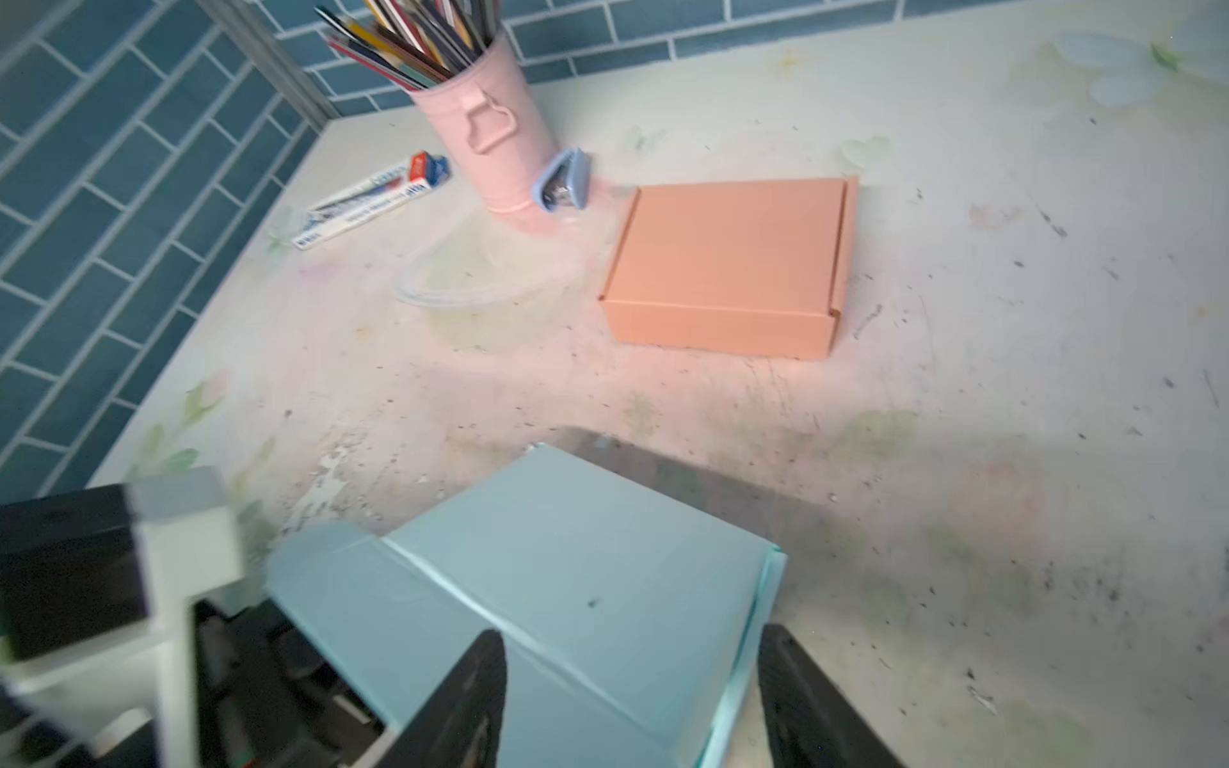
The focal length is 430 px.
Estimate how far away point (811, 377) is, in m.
0.276
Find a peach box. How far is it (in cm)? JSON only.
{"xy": [731, 257], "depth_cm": 27.9}
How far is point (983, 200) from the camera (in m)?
0.292
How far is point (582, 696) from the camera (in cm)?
13.2
